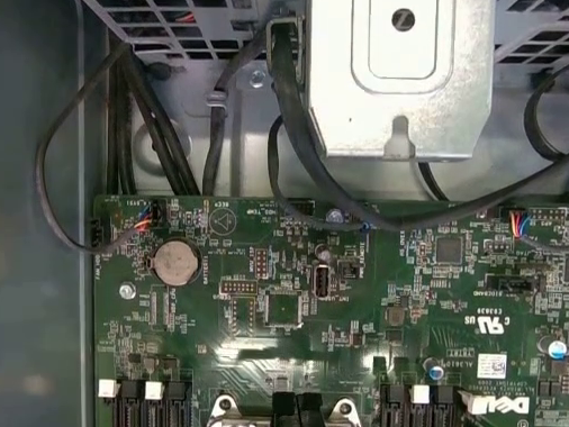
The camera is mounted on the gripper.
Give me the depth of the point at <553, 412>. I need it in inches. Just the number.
8.0
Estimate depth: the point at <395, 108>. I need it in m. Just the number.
0.120
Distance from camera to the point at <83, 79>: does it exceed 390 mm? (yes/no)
No.
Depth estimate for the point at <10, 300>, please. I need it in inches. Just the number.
5.8
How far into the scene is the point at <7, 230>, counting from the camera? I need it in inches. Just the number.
5.7
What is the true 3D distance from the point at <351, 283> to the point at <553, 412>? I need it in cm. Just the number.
11.1
